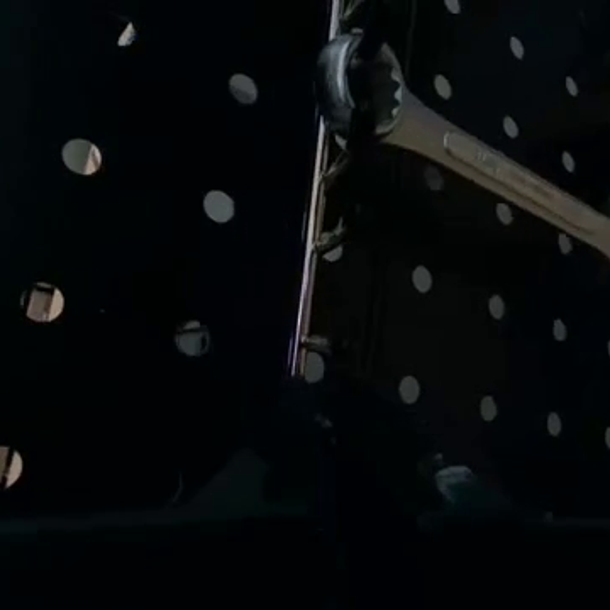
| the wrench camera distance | 14 centimetres |
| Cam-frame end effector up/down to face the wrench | up |
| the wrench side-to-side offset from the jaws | 2 centimetres right |
